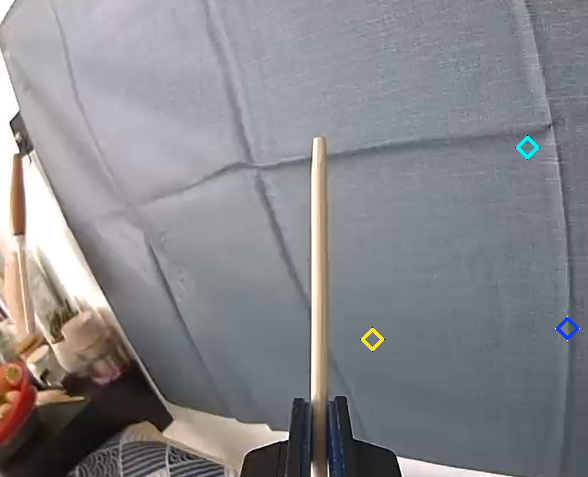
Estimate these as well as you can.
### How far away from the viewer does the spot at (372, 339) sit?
13.6 in

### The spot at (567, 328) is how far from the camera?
9.6 in

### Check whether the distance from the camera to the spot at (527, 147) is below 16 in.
Yes

